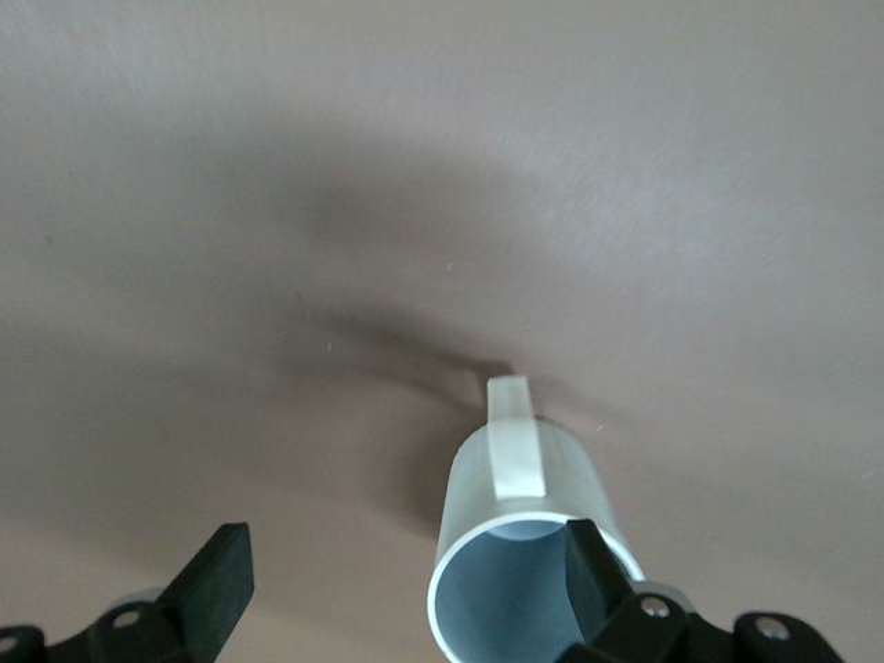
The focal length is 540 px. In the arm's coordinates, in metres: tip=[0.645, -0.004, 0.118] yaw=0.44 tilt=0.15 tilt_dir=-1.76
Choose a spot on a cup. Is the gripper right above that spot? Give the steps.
Cup: pixel (522, 477)
Where the gripper would land: (442, 395)
Offset right in the picture: about 0.036 m
Offset up in the picture: about -0.003 m
Picture right, in the arm's axes = (cos(yaw), sin(yaw)) = (cos(0.44), sin(0.44)) = (0.905, 0.426)
Picture up, in the arm's axes = (-sin(yaw), cos(yaw)) = (-0.426, 0.905)
Move = offset right * picture right + offset up * picture up = 0.036 * (0.905, 0.426) + (-0.003) * (-0.426, 0.905) = (0.034, 0.013) m
New position = tip + move = (0.645, -0.004) + (0.034, 0.013) = (0.679, 0.009) m
Distance to move = sqrt(0.034^2 + 0.013^2) = 0.036 m
Lined up (within 0.02 m)? 0.036 >= 0.02, so no
